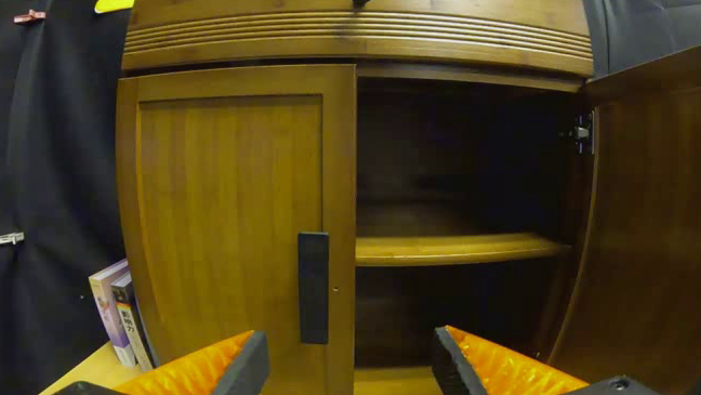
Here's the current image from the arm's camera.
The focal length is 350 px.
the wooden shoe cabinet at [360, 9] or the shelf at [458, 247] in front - the wooden shoe cabinet
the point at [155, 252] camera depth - 34.4 cm
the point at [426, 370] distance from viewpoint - 50.3 cm
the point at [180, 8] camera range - 28.3 cm
